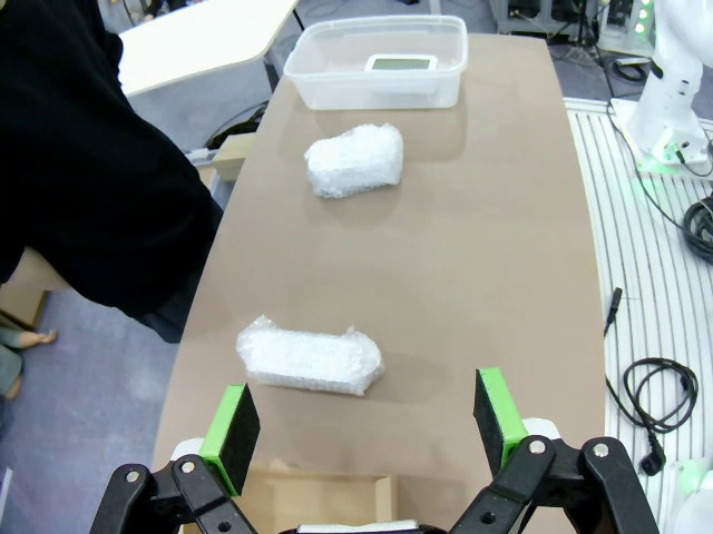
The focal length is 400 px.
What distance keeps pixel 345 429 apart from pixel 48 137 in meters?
0.552

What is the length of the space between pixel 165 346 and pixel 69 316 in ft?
2.575

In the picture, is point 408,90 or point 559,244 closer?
point 559,244

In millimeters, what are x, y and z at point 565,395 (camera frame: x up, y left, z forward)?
(-150, -252, 440)

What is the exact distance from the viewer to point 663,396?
0.513m

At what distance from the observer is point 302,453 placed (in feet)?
1.536

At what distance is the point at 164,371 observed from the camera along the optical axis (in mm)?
1612

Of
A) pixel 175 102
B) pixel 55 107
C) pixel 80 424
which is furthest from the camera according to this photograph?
pixel 175 102

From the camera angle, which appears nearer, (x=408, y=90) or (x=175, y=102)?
(x=408, y=90)

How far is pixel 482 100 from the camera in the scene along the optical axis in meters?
0.688

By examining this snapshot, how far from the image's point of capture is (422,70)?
1.981ft

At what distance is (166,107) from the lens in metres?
2.464

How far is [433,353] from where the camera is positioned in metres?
0.498

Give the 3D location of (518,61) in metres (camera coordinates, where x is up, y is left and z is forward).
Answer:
(0.449, -0.335, 0.732)

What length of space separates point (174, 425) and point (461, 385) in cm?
40.0

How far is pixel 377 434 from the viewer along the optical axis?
46.4 cm

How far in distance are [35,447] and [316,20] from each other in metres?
3.431
